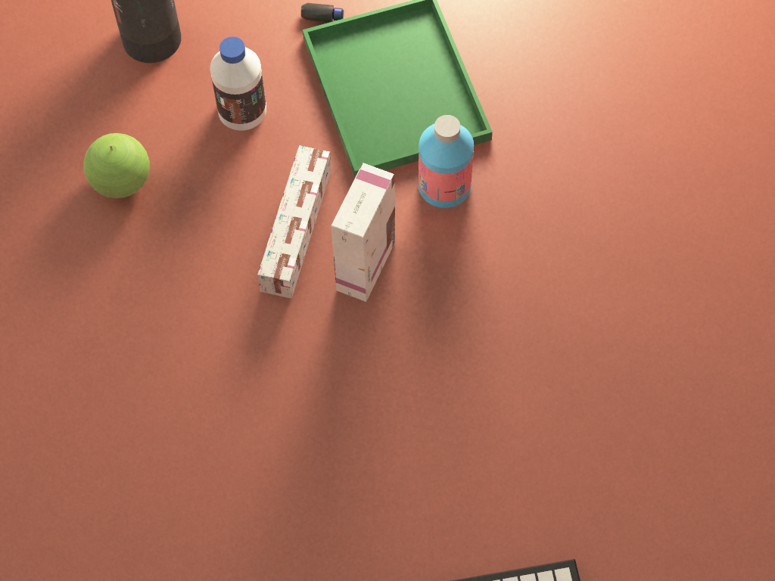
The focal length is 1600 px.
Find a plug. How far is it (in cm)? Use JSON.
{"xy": [321, 12], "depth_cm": 205.3}
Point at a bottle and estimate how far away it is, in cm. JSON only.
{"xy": [445, 163], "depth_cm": 185.9}
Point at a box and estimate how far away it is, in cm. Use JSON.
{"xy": [294, 222], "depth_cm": 188.6}
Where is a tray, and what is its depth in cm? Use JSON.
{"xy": [393, 82], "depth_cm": 202.4}
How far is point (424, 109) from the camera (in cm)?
200.5
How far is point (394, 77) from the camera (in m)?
2.027
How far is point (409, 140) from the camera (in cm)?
198.5
